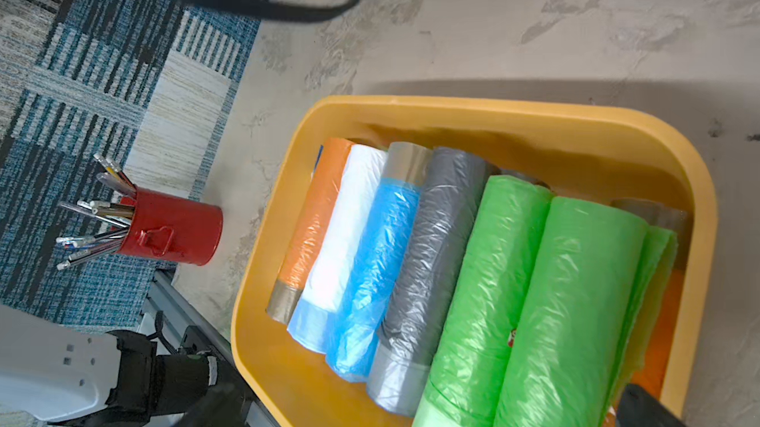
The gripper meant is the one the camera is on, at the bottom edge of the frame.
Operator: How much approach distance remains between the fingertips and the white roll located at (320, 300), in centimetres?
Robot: 16.0 centimetres
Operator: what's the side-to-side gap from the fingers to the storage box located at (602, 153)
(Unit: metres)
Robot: right 0.106 metres
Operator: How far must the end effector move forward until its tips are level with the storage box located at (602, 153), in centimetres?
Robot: 15.7 centimetres
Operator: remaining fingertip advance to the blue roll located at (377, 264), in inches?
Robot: 5.9 inches
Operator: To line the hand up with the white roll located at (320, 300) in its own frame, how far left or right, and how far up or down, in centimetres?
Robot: left 8.0 centimetres / down 10.7 centimetres
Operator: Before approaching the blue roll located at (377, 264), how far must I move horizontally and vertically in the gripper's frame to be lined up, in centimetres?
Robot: left 3.4 centimetres / down 6.8 centimetres
